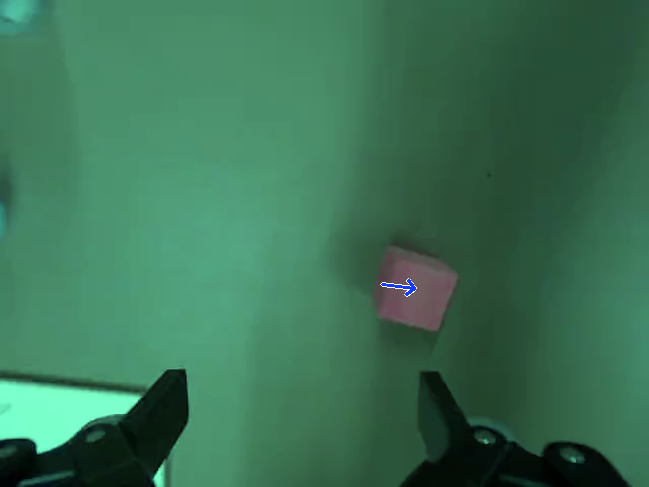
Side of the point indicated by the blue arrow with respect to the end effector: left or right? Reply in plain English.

With respect to the fingers, the point indicated by the blue arrow is located on the right.

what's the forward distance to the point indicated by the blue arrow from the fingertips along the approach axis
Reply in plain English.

Along the tool axis, the point indicated by the blue arrow sits beyond the tool tip by 20.3 centimeters.

